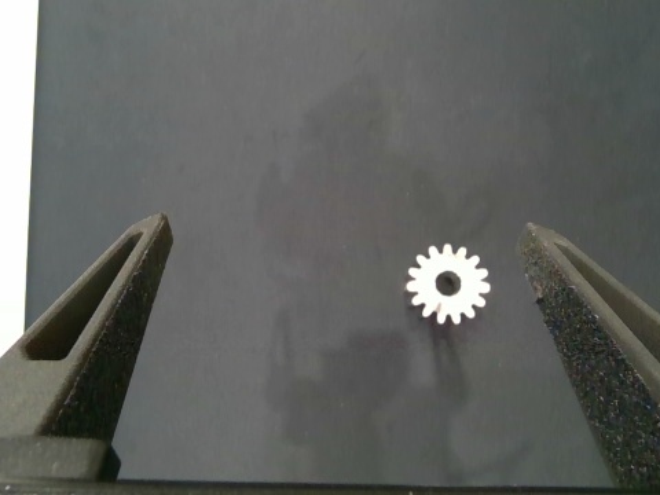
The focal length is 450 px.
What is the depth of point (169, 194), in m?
0.35
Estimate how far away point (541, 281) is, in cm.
11.5
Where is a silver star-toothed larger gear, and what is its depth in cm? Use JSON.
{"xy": [447, 263], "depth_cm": 28.4}
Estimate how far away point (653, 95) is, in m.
0.32
